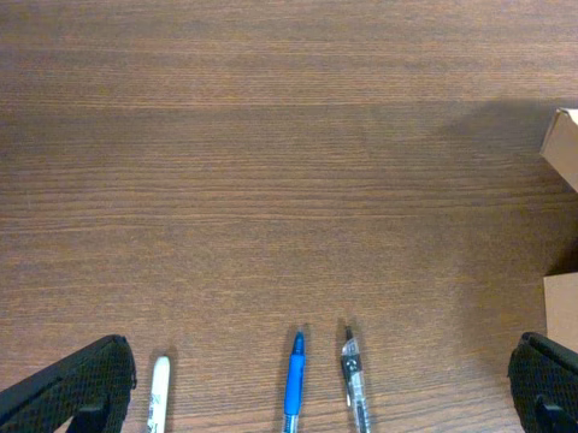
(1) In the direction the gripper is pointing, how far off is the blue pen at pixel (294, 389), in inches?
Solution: about 4.9 in
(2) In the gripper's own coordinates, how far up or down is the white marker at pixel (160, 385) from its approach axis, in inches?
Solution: 6.2 in down
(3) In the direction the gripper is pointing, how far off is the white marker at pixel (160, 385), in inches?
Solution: about 4.9 in
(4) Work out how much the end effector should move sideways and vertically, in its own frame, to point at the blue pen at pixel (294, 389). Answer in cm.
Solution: 2.4 cm left and 16.1 cm down
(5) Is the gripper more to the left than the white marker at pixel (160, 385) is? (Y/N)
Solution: N
